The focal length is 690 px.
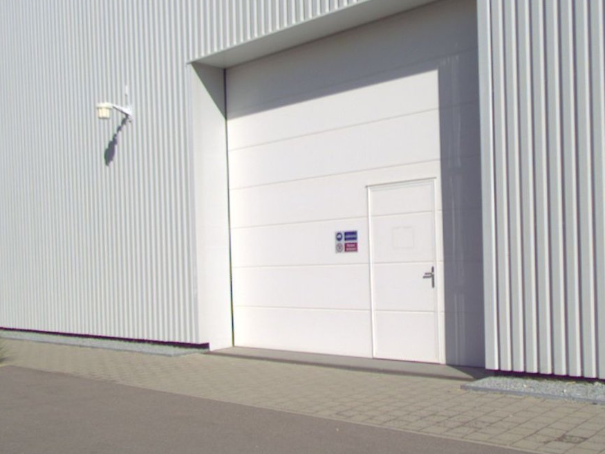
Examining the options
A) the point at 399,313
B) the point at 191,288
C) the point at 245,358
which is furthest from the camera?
the point at 191,288

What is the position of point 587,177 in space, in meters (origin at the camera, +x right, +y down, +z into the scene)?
(2.72, -0.46, 6.45)

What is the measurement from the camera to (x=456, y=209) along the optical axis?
8215mm

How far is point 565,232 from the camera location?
661 cm

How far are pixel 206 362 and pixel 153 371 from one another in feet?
2.57

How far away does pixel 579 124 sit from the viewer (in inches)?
259

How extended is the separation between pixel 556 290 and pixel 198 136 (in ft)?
20.3

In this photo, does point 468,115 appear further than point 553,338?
Yes

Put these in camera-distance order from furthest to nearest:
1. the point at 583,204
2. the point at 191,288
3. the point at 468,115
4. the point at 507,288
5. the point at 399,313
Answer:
the point at 191,288 > the point at 399,313 > the point at 468,115 > the point at 507,288 > the point at 583,204

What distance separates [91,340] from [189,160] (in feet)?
14.2

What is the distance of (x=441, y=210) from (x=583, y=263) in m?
2.22

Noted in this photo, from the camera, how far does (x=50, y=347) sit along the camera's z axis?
503 inches

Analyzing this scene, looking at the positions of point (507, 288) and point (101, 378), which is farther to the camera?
point (101, 378)

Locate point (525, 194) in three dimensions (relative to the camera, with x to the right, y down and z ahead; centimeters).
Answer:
(227, -32, 689)

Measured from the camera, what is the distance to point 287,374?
27.9 ft

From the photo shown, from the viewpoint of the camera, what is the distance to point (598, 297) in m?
6.38

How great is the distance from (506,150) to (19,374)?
6.97 meters

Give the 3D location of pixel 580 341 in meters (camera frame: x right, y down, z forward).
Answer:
(2.69, 1.08, 6.45)

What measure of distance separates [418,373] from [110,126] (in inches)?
282

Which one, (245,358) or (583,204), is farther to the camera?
(245,358)

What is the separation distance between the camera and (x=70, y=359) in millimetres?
10754

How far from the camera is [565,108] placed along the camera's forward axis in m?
6.69

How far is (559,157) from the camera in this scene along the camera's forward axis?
665cm
